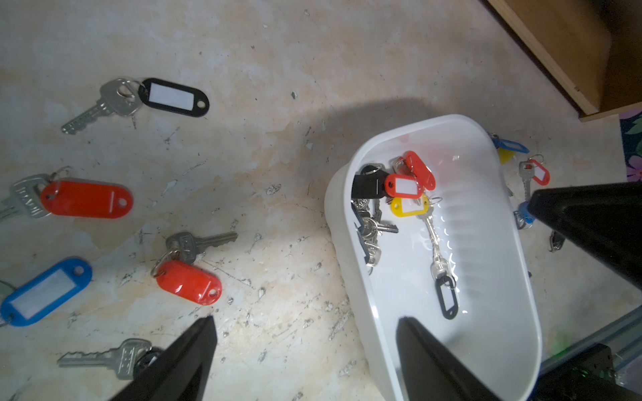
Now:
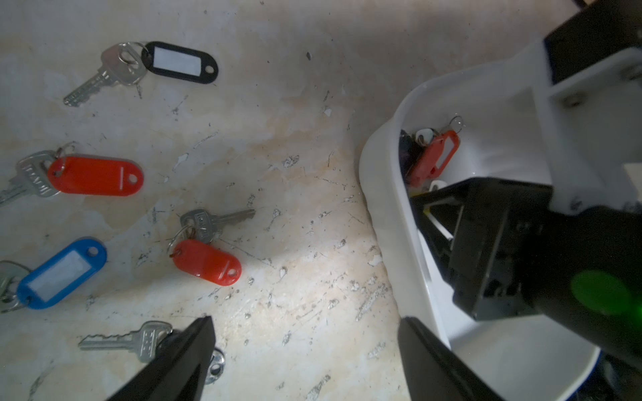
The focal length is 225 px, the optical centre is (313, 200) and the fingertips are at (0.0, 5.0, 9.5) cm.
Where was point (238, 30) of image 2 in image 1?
[230, 70]
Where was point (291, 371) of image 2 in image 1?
[265, 388]
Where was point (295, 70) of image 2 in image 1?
[280, 107]
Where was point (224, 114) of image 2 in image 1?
[213, 145]
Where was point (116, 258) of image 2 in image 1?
[101, 277]
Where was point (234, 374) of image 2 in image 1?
[210, 391]
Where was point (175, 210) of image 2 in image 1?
[161, 232]
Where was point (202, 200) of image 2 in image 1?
[187, 224]
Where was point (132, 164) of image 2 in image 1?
[123, 189]
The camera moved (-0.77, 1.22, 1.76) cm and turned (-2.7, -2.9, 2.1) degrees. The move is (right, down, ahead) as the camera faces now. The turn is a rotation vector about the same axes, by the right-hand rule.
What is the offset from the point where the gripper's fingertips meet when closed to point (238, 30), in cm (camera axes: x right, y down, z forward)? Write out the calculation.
Match in image 1: (230, 70)
Lens distortion: small
Corrected for the turn = (230, 70) rotated by (2.7, 2.9, -2.1) degrees = (236, 61)
Parallax in y = 61 − 30 = 31 px
Pixels from centre = 61 − 200 = -139 px
Depth = (focal length × move down − pixels from centre × move ahead) ÷ parallax = (225 × 1.22 − (-139) × 1.76) ÷ 31 = (274.5 − (-244.64)) ÷ 31 = 519.14 ÷ 31 = 16.7 cm
Right of the camera ≈ -5.6 cm
Down from the camera ≈ -11.9 cm
From the fingertips = (right, down, depth) − fingertips = (-5.6, -11.9, 16.7) − (0.0, 5.0, 9.5) = (-5.6, -16.9, 7.2) cm
Between the fingers? no
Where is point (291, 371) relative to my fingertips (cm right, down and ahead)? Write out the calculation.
Match in image 1: (265, 388)
Lens distortion: small
Corrected for the turn = (265, 388) rotated by (2.7, 2.9, -2.1) degrees = (285, 371)
Parallax in x = 285 − 291 = -6 px, too small to triangulate
Depth ≈ 17.8 cm
Right of the camera ≈ -1.7 cm
Down from the camera ≈ 12.7 cm
From the fingertips = (right, down, depth) − fingertips = (-1.7, 12.7, 17.8) − (0.0, 5.0, 9.5) = (-1.7, 7.7, 8.3) cm
Between the fingers? no
